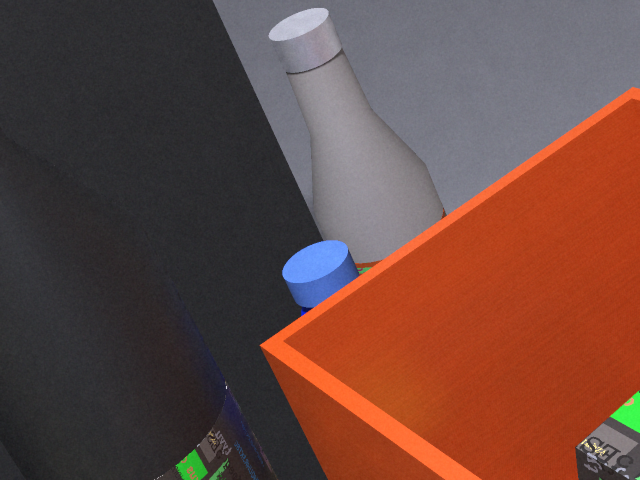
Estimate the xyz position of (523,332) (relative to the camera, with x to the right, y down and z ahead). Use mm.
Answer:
(87, 40, 612)

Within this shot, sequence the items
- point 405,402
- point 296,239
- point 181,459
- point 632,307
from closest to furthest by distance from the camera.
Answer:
point 181,459 → point 405,402 → point 632,307 → point 296,239

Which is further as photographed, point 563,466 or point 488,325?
point 563,466

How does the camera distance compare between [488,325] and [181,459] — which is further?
[488,325]

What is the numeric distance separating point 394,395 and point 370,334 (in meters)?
0.031

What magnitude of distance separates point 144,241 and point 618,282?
22.2 centimetres

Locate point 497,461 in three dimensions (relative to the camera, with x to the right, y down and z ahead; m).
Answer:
(0.078, 0.097, 0.625)

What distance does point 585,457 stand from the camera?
1.898ft

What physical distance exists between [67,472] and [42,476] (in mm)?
13

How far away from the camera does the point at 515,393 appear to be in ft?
2.033

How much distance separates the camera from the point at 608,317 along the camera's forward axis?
635 millimetres

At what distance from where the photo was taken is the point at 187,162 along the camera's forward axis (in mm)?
927

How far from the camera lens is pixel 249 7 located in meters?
4.040

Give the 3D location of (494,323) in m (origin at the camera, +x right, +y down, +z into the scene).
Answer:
(0.074, 0.035, 0.603)

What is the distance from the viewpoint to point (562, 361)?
62.8 cm

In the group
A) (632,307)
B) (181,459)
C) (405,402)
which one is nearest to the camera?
(181,459)

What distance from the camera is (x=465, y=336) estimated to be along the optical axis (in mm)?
597

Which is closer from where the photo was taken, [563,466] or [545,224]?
[545,224]

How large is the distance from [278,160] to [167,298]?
45.0cm

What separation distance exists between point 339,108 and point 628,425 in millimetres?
197

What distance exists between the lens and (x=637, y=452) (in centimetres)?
57.1

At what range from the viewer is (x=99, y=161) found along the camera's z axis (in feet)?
2.892

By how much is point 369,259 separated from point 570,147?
13.1 centimetres
